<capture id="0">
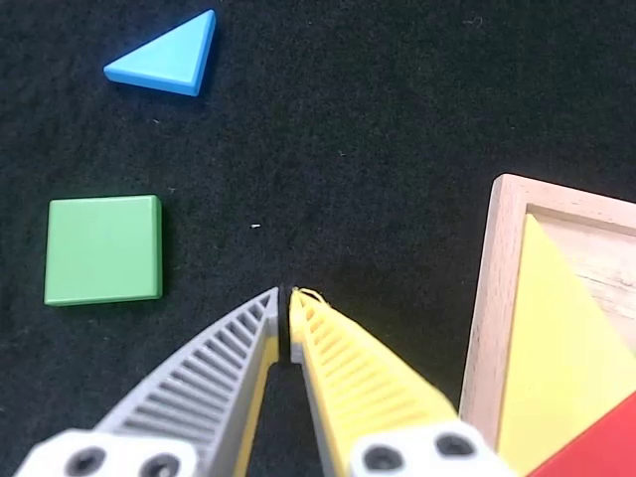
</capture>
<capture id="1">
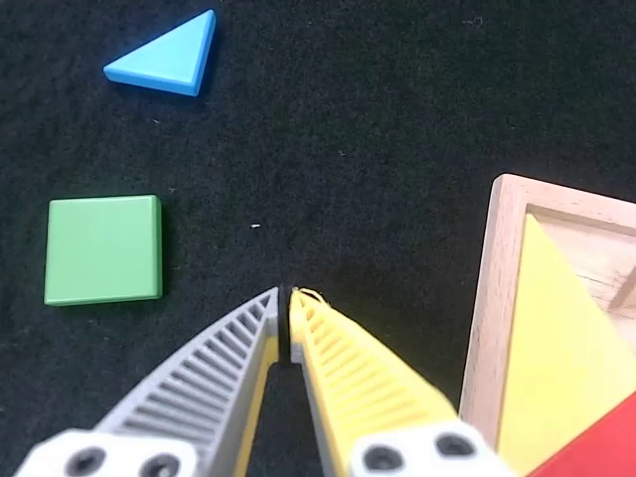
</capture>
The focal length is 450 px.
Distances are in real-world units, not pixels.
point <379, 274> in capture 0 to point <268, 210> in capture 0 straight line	47 millimetres
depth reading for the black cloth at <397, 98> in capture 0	180 millimetres
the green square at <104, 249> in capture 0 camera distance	151 millimetres
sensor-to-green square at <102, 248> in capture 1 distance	151 millimetres
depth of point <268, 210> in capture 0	166 millimetres
